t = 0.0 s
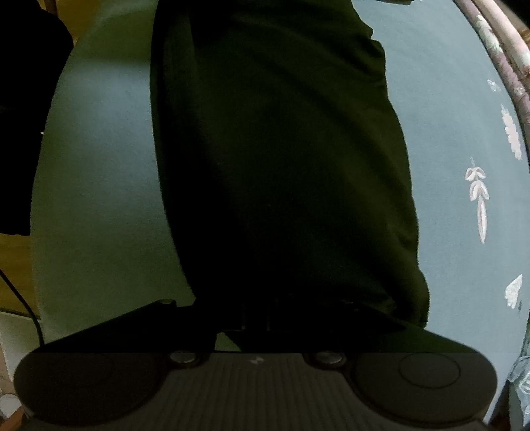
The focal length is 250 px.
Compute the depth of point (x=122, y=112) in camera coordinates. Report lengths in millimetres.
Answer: Close to 158 mm.
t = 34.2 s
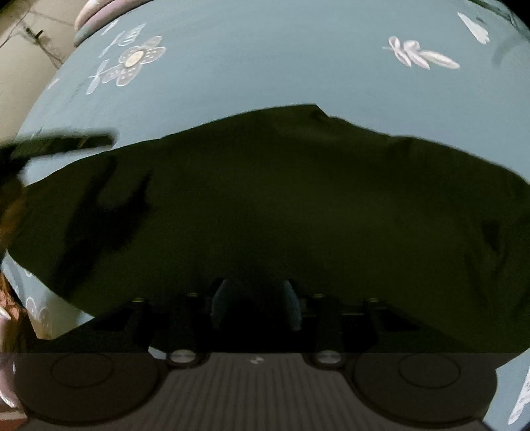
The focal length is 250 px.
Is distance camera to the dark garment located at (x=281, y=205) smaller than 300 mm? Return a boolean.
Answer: True
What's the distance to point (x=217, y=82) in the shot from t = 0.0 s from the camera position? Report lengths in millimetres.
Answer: That's 156 mm.
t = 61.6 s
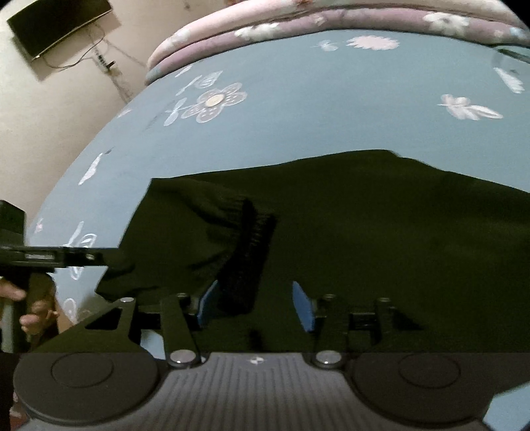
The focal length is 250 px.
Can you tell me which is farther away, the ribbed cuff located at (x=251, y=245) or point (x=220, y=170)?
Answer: Point (x=220, y=170) is the farther one.
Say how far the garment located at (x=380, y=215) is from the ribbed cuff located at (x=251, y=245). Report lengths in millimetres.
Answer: Around 130 mm, point to point.
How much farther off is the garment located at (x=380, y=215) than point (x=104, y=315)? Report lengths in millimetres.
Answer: It's 142 mm farther away.
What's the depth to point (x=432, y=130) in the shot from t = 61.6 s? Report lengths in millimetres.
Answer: Depth: 258 mm.
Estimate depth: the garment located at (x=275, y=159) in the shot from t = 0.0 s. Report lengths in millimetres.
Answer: Roughly 159 mm.
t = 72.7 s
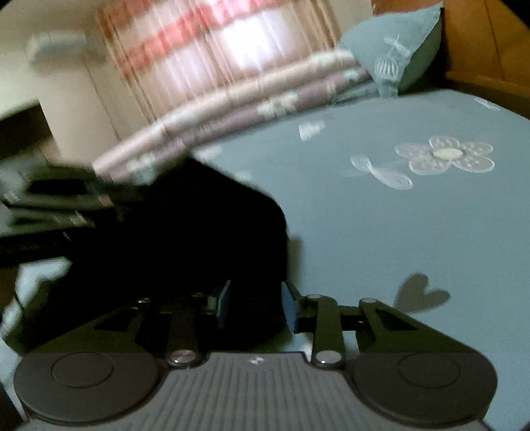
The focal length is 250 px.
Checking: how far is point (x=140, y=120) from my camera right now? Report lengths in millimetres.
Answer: Around 2391 mm.
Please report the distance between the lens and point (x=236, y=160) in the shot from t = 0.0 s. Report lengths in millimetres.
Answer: 154 mm or so.
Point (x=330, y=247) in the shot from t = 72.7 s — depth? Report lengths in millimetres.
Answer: Depth: 217 mm.
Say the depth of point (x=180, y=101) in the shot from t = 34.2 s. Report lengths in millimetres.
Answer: The camera is 303 mm from point (x=180, y=101) in the shot from t = 34.2 s.
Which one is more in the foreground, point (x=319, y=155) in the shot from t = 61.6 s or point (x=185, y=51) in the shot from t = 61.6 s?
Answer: Point (x=319, y=155) in the shot from t = 61.6 s, it seems.
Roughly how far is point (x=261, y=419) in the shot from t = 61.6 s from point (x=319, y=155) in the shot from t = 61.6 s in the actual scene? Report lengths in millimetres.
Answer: 308 mm or so.
